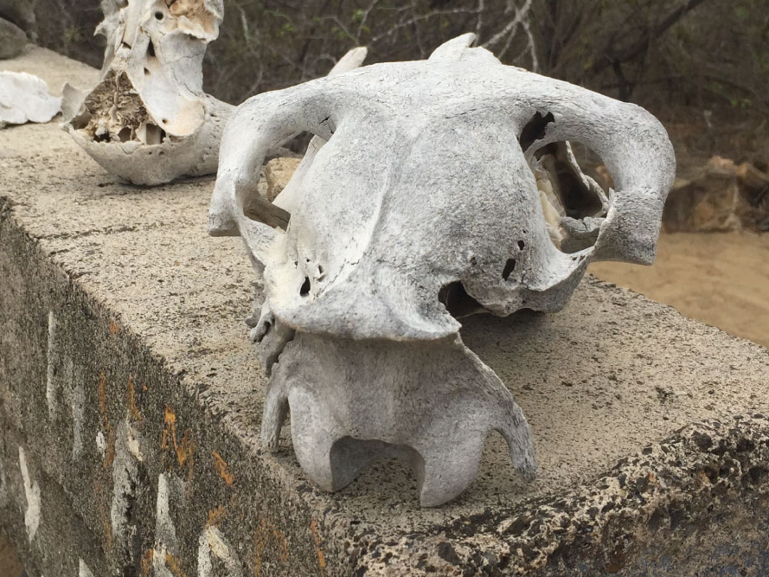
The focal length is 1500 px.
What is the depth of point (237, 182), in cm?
81.5
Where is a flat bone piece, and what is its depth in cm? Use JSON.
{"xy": [4, 98], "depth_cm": 151.1}
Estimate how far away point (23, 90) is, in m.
1.545
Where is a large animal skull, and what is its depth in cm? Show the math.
Pixel: (426, 246)
Opposite edges: (266, 442), (558, 83)
Apparent size = √((558 - 266)² + (442 - 83)²) = 463 px
Actual size ≈ 23.3 cm
Depth = focal length × actual size / apparent size = 1500 × 23.3 / 463 = 75.5 cm
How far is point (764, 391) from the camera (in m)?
0.858
